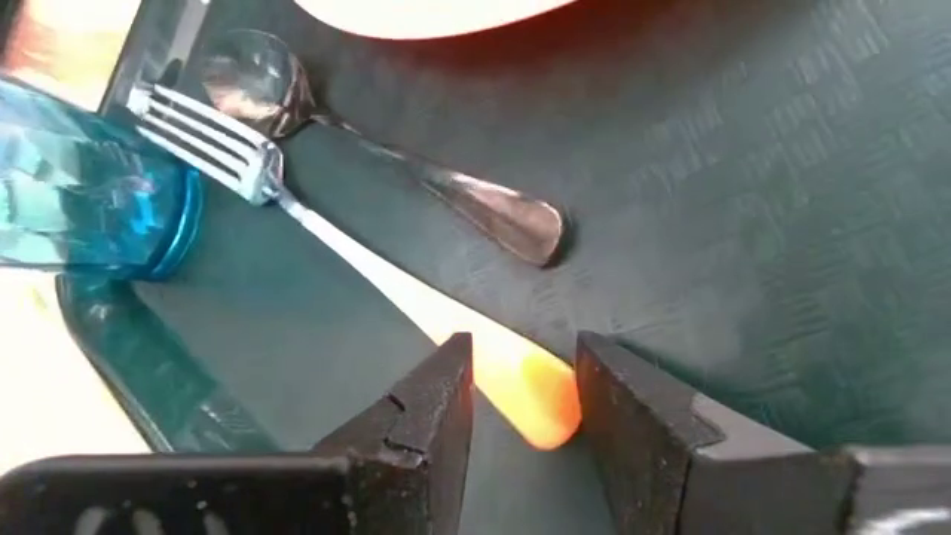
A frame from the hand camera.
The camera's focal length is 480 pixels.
Q1. From the middle of the image, which direction, left or right, should a sideways sweep go so that it meets the orange-handled fork near (x=201, y=135) on its way to the border? Answer in JSON.
A1. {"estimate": "left"}

Q2. In a horizontally flipped copy of this photo, which side would the dark spoon near (x=448, y=185) be on compared with the orange-handled fork near (x=201, y=135), left or right? Answer in JSON.
A2. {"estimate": "left"}

